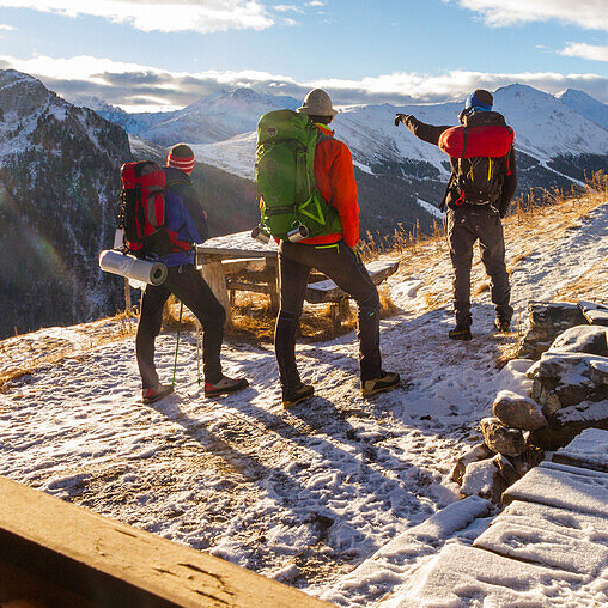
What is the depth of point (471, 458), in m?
3.863
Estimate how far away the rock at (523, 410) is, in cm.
358.6
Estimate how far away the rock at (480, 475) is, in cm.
363.3
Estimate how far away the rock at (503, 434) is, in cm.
362.7
